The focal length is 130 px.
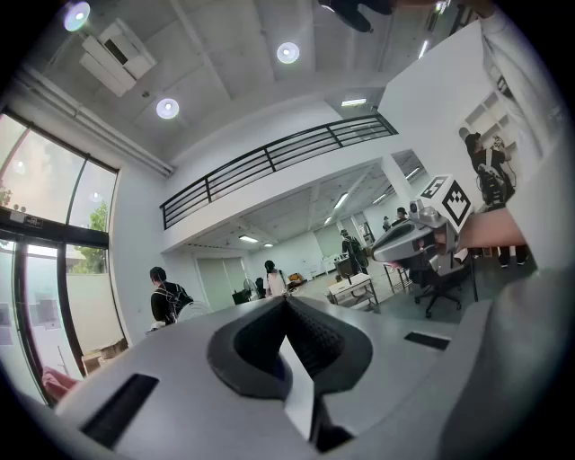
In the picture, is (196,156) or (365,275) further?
(196,156)

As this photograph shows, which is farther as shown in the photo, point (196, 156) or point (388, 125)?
point (196, 156)

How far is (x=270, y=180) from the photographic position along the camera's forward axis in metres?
2.284

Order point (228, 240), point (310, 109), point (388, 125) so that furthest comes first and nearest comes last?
point (228, 240), point (310, 109), point (388, 125)

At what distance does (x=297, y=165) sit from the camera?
7.366ft

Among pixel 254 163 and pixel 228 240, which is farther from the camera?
pixel 228 240

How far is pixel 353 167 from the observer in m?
2.166

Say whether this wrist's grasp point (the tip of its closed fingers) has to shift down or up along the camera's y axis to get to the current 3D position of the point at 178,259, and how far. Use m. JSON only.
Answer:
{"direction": "down", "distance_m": 0.689}

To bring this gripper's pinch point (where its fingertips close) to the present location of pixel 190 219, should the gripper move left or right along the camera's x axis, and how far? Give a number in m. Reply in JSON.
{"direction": "left", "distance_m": 1.896}

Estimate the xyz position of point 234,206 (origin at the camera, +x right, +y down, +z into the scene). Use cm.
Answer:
(-85.1, -43.8, 232.5)

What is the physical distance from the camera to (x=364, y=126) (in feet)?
7.654

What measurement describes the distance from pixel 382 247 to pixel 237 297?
489.4cm

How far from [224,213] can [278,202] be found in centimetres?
118.8

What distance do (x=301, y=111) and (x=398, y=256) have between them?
3.897 meters

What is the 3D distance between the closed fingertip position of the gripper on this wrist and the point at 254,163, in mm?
2962

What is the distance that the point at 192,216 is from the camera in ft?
8.014

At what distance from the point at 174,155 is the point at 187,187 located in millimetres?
1258

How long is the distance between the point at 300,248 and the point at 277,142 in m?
4.131

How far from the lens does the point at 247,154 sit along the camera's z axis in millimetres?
2603

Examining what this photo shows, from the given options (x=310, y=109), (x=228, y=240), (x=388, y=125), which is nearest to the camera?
(x=388, y=125)

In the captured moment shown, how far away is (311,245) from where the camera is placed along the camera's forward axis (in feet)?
18.307

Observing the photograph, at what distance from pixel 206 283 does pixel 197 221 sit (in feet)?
7.255

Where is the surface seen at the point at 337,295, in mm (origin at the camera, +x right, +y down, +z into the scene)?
(846, 999, 1886)

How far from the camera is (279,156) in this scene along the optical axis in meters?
2.553

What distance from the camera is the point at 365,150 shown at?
2.095m

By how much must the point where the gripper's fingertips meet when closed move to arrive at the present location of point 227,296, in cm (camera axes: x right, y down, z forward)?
(-191.1, 226.2, 413.4)

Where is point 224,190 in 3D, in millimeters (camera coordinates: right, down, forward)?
(-1228, -856, 2656)
